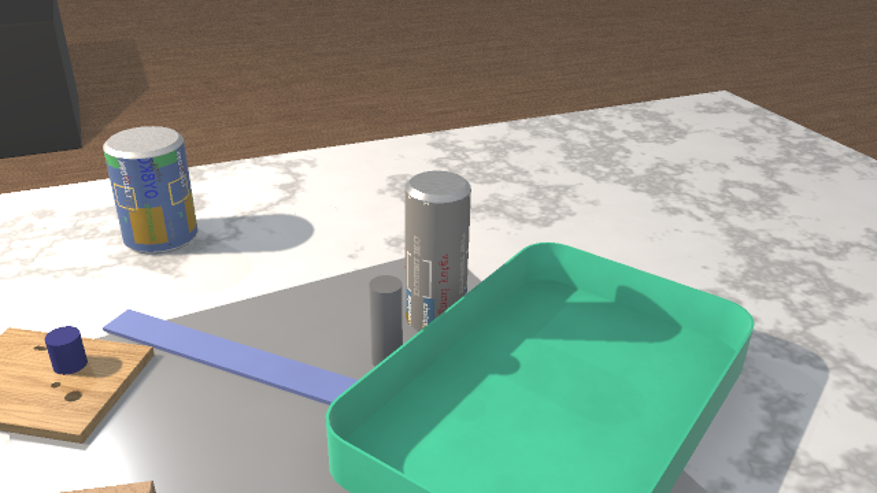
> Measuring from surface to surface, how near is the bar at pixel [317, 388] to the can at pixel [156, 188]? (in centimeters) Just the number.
10.1
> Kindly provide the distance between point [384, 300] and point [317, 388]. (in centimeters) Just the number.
8.6
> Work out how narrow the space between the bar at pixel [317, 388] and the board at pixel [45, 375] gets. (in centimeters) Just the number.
0.7
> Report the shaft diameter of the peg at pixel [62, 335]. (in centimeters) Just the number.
2.5
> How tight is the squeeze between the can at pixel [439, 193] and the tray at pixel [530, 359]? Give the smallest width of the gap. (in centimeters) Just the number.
0.7
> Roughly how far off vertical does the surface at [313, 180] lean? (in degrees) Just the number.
90
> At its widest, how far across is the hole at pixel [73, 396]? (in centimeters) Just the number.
1.3
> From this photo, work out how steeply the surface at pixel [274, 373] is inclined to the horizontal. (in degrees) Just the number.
0
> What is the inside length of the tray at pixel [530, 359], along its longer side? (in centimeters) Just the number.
30.9
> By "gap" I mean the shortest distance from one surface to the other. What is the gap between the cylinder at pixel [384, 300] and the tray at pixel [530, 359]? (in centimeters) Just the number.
1.9
